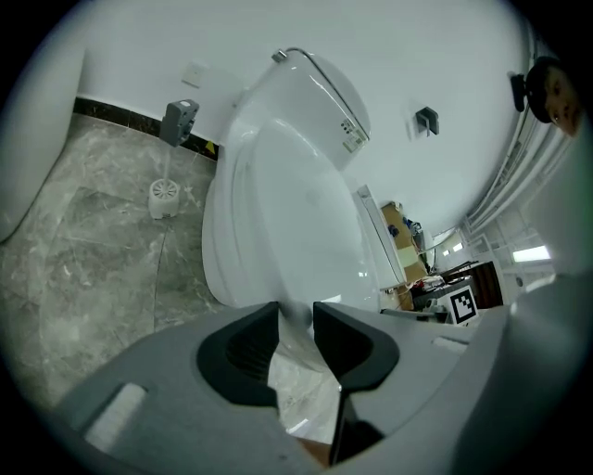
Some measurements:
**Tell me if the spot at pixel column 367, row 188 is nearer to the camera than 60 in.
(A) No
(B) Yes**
(B) Yes

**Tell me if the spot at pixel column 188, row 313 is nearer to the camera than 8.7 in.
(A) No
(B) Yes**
(A) No

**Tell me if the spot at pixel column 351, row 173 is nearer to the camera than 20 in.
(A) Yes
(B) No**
(B) No

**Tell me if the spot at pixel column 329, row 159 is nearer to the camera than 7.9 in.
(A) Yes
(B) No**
(B) No

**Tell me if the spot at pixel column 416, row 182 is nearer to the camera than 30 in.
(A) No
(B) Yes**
(A) No

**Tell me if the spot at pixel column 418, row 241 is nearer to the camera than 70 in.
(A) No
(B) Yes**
(B) Yes

